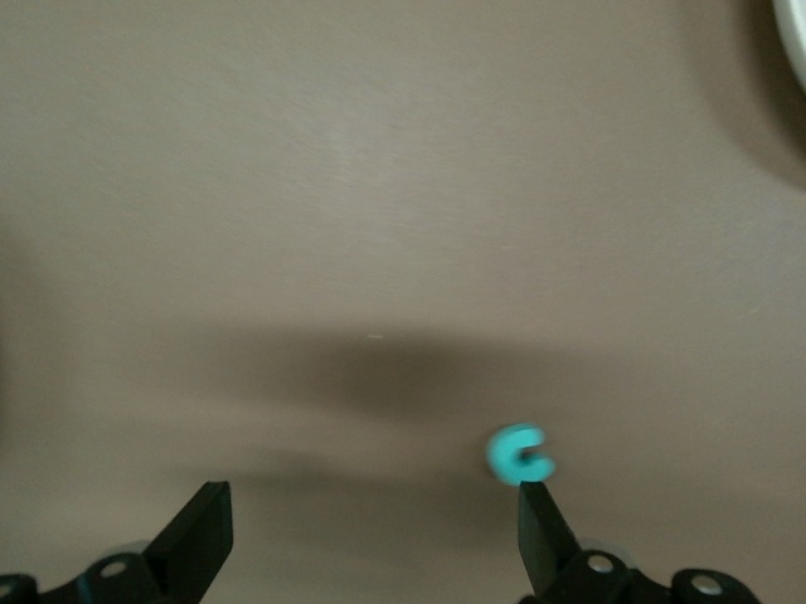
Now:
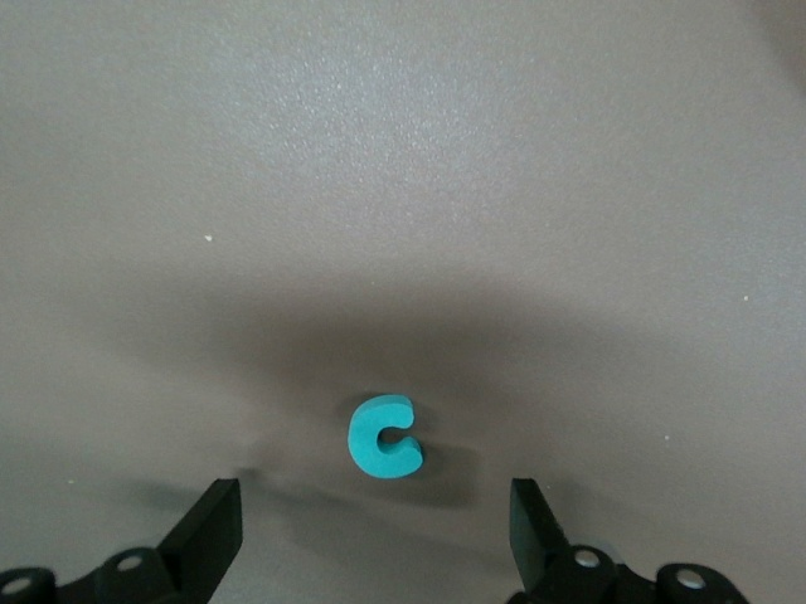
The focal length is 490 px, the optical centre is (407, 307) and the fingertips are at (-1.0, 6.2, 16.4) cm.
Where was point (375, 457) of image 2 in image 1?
[513, 469]
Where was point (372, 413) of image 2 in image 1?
[510, 438]
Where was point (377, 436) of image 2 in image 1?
[514, 453]
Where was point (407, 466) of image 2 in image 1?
[537, 475]
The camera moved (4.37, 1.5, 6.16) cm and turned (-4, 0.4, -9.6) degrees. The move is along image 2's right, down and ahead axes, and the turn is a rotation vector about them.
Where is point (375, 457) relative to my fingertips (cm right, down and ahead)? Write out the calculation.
Match in image 1: (513, 469)
Lens distortion: small
Corrected for the turn = (513, 469) rotated by (4, -0.4, 9.6) degrees = (482, 446)
Parallax in x = 482 - 375 = 107 px
Pixels from centre = 482 - 407 = 75 px
Depth = (focal length * move right - pixels from centre * move ahead) / parallax = (490 * 4.37 - 75 * 6.16) / 107 = (2141.3 - 462) / 107 = 1679.3 / 107 = 15.7 cm
Right of the camera = (x - centre x) * depth / focal length = (375 - 407) * 15.7 / 490 = -1.0 cm
Down from the camera = (y - centre y) * depth / focal length = (457 - 307) * 15.7 / 490 = 4.8 cm
Offset = (right, down, depth) - fingertips = (-1.0, 4.8, 15.7) - (-1.0, 6.2, 16.4) = (0.0, -1.4, -0.7) cm
Between the fingers? maybe
